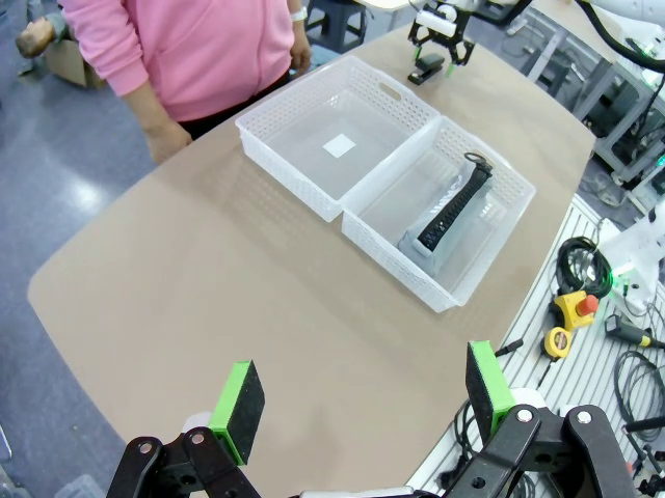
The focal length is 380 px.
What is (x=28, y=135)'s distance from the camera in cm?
160.8

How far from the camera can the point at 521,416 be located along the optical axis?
86 mm

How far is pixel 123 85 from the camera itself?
0.547 meters

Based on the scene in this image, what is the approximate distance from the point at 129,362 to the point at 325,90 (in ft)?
1.871

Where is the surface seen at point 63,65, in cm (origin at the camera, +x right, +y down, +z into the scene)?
(-165.7, -116.6, 167.6)

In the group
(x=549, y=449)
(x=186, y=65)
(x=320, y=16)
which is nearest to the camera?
(x=549, y=449)

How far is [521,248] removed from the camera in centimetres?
62.2

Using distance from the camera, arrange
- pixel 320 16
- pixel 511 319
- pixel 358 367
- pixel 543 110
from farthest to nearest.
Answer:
pixel 320 16 > pixel 543 110 > pixel 511 319 > pixel 358 367

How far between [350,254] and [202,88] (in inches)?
17.28

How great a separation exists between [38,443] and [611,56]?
3254 mm

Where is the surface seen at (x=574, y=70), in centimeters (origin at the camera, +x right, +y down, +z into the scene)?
(221.4, -171.1, 267.8)

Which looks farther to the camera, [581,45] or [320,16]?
[581,45]

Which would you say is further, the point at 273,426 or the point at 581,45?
the point at 581,45

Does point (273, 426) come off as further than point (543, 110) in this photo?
No

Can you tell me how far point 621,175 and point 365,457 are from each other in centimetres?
260.0

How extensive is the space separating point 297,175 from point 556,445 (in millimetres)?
489

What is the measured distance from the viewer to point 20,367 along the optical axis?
1141 mm

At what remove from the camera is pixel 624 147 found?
80.38 inches

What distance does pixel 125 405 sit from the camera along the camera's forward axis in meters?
0.416

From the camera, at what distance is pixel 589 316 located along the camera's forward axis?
26.13 inches

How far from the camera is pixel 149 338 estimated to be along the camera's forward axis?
460mm

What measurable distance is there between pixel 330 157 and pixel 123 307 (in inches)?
16.23

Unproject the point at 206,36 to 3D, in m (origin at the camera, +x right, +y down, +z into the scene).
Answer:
(-0.227, -0.390, 0.567)
